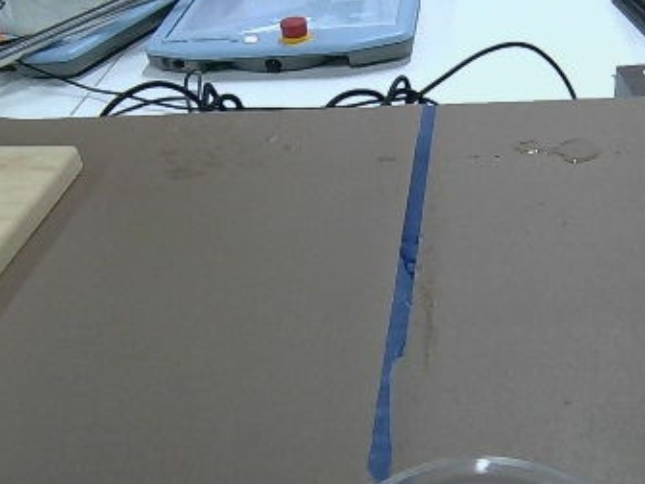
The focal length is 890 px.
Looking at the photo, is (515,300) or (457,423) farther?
(515,300)

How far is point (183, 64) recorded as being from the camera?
99.3 centimetres

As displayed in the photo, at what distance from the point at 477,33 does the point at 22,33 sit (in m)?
0.523

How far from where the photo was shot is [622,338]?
1.360 feet

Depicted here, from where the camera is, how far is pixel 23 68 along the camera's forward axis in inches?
40.37

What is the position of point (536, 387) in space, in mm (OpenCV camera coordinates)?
(97, 66, 396)

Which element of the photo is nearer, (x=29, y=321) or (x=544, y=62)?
(x=29, y=321)

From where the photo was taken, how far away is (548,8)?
1.040 m

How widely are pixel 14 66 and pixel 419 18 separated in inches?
18.34

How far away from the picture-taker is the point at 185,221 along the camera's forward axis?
551 millimetres

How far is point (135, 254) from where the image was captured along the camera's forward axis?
0.527m

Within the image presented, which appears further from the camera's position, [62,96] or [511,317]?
[62,96]

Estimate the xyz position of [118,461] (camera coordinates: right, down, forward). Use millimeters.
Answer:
(-89, 96, 394)

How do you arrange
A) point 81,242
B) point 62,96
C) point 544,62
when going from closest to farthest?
point 81,242
point 544,62
point 62,96

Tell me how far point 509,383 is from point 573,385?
0.094 ft

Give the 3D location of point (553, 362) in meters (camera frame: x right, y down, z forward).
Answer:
(0.108, 0.056, 0.407)

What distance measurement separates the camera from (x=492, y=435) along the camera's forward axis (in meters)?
0.376

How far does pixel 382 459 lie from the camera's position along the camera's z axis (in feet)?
1.225

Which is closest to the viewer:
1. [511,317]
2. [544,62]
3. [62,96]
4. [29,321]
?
[511,317]

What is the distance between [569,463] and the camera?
1.173 ft

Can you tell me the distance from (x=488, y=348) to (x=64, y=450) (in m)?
0.199

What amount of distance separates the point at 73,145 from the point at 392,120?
22.8 cm

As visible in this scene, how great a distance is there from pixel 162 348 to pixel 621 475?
230 mm
